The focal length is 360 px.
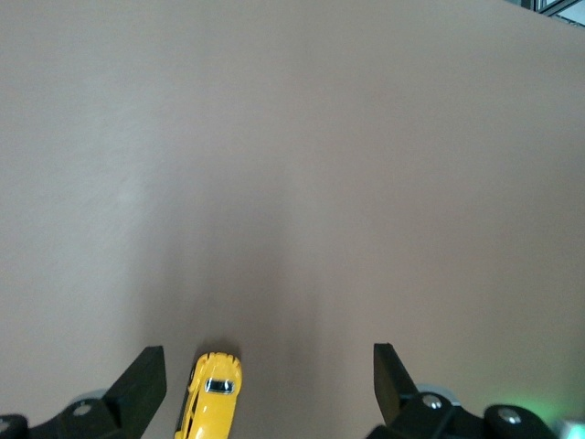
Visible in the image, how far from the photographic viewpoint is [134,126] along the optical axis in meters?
0.33

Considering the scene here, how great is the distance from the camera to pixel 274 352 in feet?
1.21

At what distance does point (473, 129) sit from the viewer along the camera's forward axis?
1.522 feet

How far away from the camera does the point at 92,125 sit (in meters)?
0.32

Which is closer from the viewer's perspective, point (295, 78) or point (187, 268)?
point (187, 268)

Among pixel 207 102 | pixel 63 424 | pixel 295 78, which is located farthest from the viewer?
pixel 295 78

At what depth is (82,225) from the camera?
0.31 m

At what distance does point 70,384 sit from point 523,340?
1.796 ft

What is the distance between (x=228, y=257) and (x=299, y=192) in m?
0.10

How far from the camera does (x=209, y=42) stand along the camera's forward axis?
351 mm

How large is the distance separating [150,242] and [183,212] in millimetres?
41

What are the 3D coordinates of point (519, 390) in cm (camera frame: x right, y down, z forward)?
(31.2, 23.6, 48.6)

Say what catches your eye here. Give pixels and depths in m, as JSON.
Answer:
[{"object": "yellow beetle car", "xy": [211, 401], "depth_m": 0.311}]

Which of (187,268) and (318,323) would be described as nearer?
(187,268)

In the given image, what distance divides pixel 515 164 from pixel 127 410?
1.765 feet

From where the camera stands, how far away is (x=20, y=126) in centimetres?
29.7

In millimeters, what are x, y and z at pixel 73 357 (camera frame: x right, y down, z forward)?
(-195, 120, 308)

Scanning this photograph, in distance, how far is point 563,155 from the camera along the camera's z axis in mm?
519
